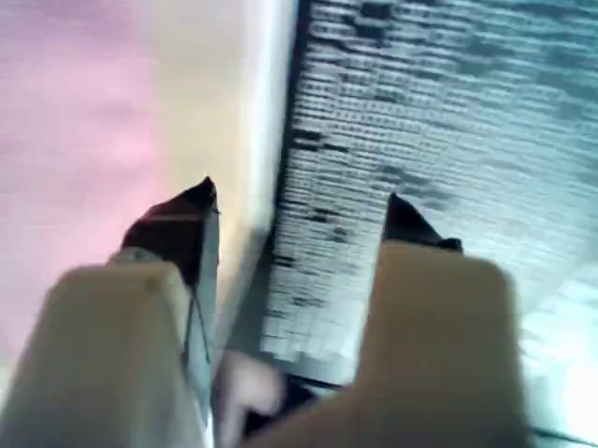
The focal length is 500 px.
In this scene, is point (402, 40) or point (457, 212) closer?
point (402, 40)

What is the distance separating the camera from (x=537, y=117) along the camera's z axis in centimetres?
63.9

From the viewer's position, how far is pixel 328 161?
78.0 centimetres

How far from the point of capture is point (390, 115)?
684mm

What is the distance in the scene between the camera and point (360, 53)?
0.616 metres

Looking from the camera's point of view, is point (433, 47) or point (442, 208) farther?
point (442, 208)

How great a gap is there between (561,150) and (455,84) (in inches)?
7.11

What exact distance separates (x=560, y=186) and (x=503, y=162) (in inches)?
3.75

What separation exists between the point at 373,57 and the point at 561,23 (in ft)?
0.672

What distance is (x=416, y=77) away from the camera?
0.628 meters

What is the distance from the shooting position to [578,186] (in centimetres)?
71.7

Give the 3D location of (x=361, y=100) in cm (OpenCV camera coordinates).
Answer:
(8.4, -16.8, 67.3)

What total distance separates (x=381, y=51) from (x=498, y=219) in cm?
36.0

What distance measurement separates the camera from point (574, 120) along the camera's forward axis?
0.632m

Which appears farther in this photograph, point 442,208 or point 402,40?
point 442,208

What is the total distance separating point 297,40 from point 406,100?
16.3 centimetres

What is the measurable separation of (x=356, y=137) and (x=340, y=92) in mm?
82

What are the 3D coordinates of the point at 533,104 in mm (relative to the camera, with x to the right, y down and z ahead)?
(292, -149, 626)

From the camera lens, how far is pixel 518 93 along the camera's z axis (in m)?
0.617

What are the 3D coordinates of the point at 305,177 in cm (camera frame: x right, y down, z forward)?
(1.0, -7.8, 81.9)

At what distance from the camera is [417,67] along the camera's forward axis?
616 millimetres
